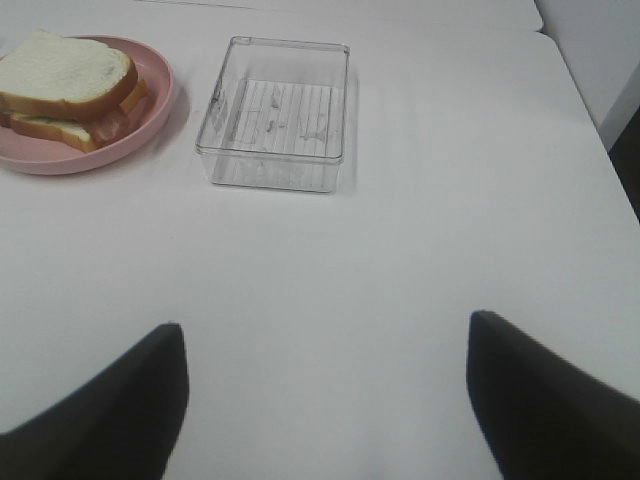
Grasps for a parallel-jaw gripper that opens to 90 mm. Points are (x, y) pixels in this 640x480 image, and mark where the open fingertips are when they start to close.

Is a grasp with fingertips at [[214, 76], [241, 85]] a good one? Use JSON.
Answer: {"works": true}

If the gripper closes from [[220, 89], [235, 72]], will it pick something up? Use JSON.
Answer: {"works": false, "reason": "too_narrow"}

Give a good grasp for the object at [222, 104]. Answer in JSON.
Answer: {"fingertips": [[198, 108], [241, 107]]}

